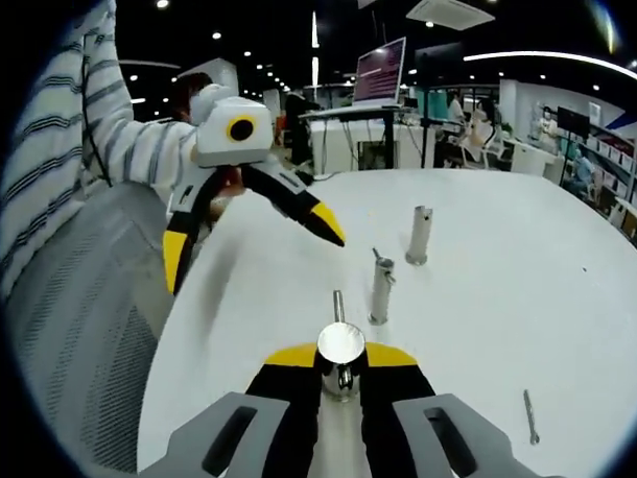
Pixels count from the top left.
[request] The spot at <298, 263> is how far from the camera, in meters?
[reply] about 0.254 m
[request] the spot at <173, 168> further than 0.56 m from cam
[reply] no
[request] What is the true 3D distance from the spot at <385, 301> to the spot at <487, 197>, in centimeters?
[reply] about 40.5 cm
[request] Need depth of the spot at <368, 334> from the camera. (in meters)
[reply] about 0.164 m
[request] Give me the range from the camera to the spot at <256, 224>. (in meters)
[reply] about 0.349 m
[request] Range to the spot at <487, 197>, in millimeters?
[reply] about 372 mm
